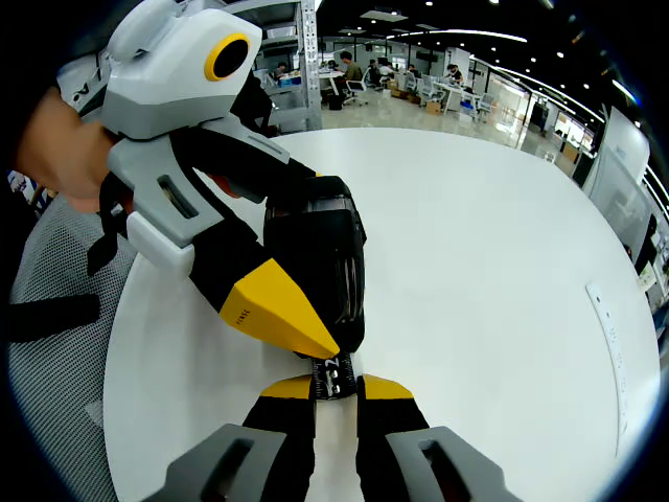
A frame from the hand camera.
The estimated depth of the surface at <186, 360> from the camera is 132 mm.
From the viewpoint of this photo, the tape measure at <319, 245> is 99 mm away.
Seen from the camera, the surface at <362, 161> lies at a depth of 300 mm.
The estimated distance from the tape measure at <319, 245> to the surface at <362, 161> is 252 mm.
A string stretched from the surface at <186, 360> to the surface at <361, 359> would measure 134 mm.
